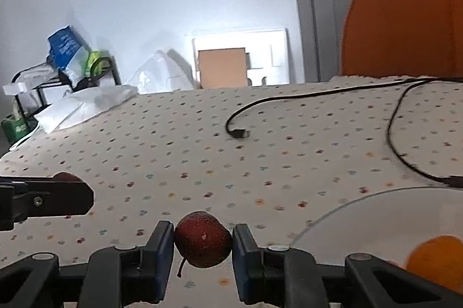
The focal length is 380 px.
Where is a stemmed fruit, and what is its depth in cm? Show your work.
Pixel: (202, 245)
Opposite edges: (180, 220), (222, 261)
Size in the image = √((222 - 180)² + (261 - 220)²) = 59 px
Real size ≈ 2.0 cm
Distance from the camera = focal length × real size / size in the image = 380 × 2.0 / 59 = 12.9 cm
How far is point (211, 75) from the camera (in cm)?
182.9
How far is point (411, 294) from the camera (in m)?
0.07
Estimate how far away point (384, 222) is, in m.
0.23
